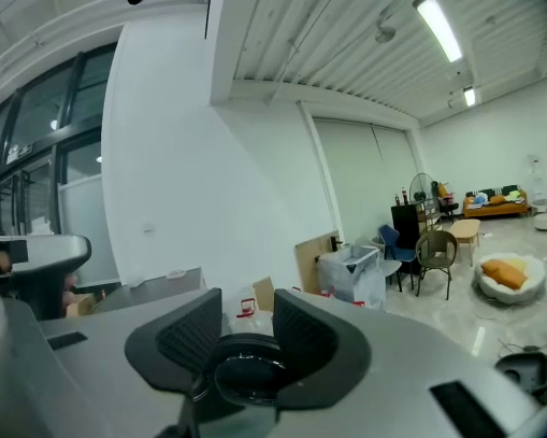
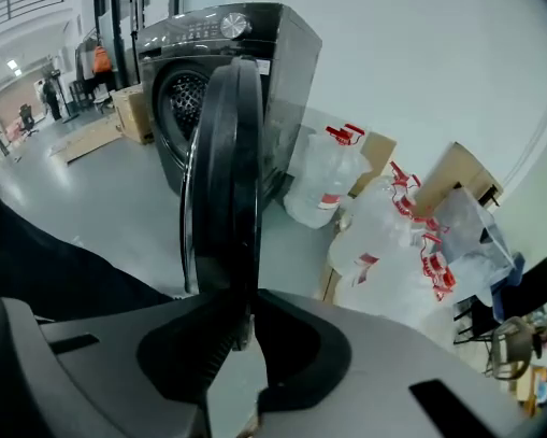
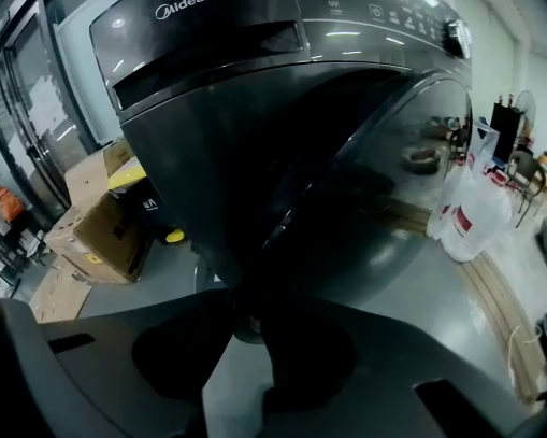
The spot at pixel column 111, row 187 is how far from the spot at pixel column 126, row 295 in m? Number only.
0.63
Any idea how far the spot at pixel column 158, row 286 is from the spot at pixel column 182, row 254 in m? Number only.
0.23
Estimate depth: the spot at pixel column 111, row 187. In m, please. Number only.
0.55
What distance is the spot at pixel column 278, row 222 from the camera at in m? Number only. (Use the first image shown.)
1.64
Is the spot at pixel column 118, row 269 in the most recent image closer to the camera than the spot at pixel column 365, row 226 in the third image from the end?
yes
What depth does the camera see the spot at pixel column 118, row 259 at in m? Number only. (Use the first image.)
1.01
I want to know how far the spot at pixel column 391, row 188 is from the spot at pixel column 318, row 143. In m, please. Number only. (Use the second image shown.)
0.36
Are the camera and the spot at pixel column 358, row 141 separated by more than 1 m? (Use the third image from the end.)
yes
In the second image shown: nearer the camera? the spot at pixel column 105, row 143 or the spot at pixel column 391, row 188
spot at pixel column 391, row 188
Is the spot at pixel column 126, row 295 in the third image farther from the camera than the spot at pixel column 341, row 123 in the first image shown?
no
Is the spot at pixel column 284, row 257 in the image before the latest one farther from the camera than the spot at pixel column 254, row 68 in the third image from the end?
no
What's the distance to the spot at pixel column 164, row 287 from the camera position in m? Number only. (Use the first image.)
0.72
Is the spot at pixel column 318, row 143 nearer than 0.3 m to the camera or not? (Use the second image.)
no
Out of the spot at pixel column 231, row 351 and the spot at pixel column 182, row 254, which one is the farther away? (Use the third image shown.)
spot at pixel column 182, row 254
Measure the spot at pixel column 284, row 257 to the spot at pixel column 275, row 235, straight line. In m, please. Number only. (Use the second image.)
0.13
